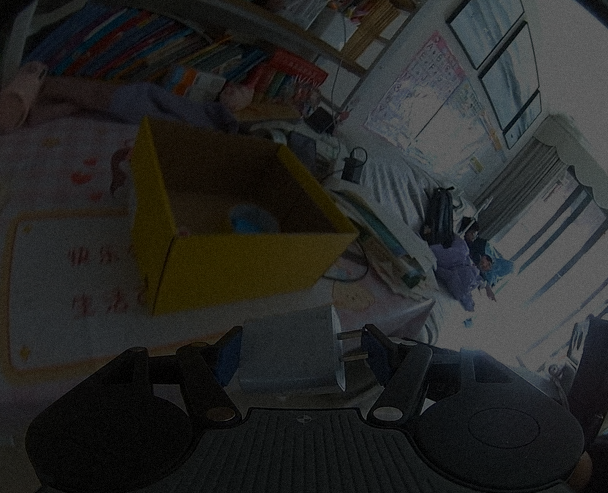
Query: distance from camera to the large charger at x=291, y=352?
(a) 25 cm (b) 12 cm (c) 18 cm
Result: (b)
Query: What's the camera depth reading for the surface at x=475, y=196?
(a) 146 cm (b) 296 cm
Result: (b)
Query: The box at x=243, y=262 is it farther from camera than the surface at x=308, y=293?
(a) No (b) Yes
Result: (a)
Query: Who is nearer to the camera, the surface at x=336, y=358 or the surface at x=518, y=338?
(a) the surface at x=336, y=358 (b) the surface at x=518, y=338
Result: (a)
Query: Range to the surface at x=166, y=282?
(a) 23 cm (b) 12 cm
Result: (a)
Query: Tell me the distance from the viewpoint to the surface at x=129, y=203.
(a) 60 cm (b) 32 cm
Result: (b)
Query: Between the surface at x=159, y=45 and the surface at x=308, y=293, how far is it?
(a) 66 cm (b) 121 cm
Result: (a)
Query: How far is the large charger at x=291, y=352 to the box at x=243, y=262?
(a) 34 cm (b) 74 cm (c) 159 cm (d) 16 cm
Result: (d)
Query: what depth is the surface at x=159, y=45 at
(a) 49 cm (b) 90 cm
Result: (a)
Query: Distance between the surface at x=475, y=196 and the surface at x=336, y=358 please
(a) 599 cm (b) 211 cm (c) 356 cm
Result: (c)
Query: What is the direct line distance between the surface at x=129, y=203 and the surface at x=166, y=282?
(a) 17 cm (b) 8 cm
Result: (a)
